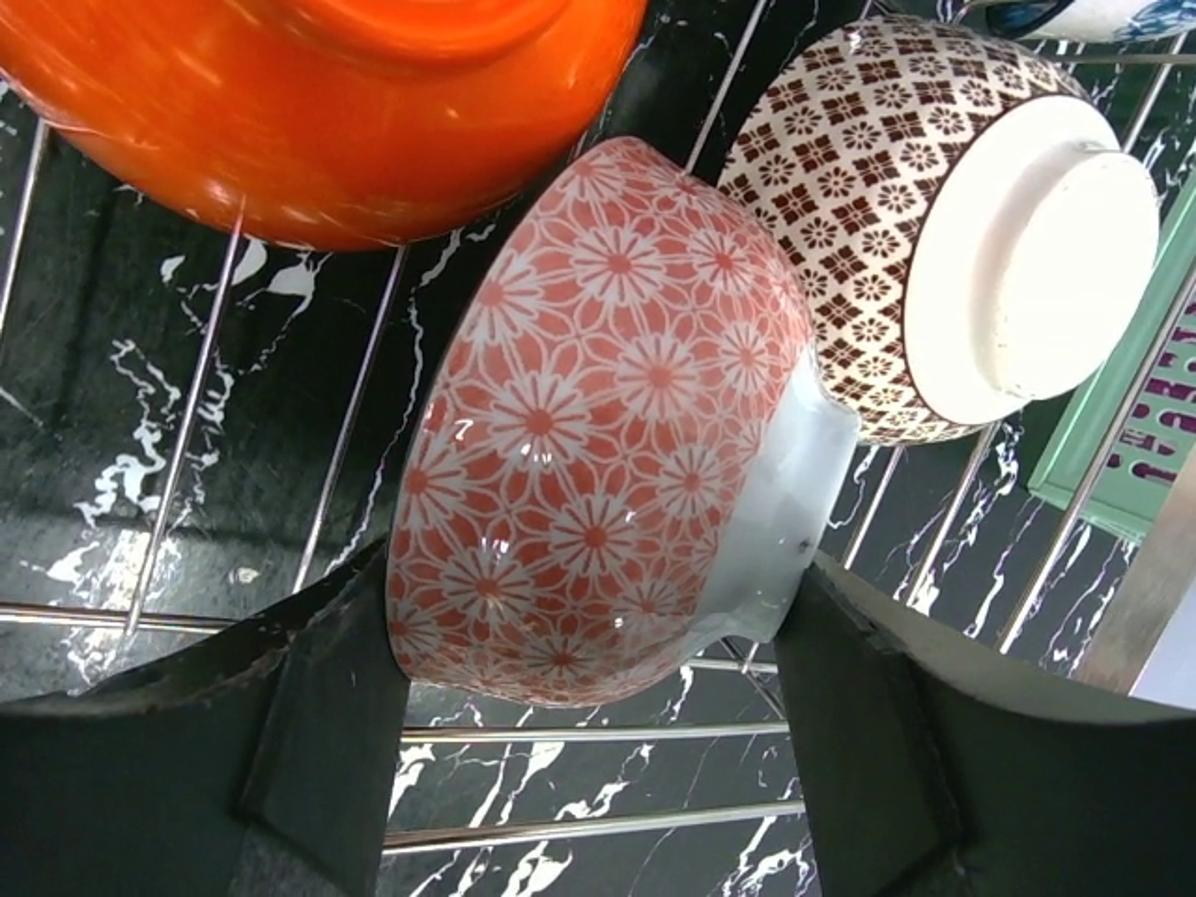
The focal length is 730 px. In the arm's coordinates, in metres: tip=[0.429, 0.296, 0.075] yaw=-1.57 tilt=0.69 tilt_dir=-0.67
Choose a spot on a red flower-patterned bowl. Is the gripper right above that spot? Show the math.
Red flower-patterned bowl: at (598, 430)
Going straight down, the gripper lands at: (596, 551)
Error right in the picture ≈ -0.017 m
Error up in the picture ≈ 0.038 m
Picture right, in the arm's axes = (cos(yaw), sin(yaw)) = (cos(-1.57), sin(-1.57)) = (0.001, -1.000)
Picture up, in the arm's axes = (-sin(yaw), cos(yaw)) = (1.000, 0.001)
Move = error right × picture right + error up × picture up = -0.017 × (0.001, -1.000) + 0.038 × (1.000, 0.001) = (0.038, 0.017) m
Goal = tip + move = (0.429, 0.296) + (0.038, 0.017) = (0.467, 0.313) m
Length of the move = √(0.038² + 0.017²) = 0.042 m
Lined up (within 0.02 m)? 0.042 ≥ 0.02, so no
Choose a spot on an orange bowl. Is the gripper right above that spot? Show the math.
Orange bowl: at (339, 96)
Going straight down, the gripper lands at: (596, 551)
Error right in the picture ≈ -0.042 m
Error up in the picture ≈ 0.081 m
Picture right, in the arm's axes = (cos(yaw), sin(yaw)) = (cos(-1.57), sin(-1.57)) = (0.001, -1.000)
Picture up, in the arm's axes = (-sin(yaw), cos(yaw)) = (1.000, 0.001)
Move = error right × picture right + error up × picture up = -0.042 × (0.001, -1.000) + 0.081 × (1.000, 0.001) = (0.081, 0.042) m
Goal = tip + move = (0.429, 0.296) + (0.081, 0.042) = (0.510, 0.338) m
Length of the move = √(0.081² + 0.042²) = 0.091 m
Lined up (within 0.02 m)? 0.091 ≥ 0.02, so no
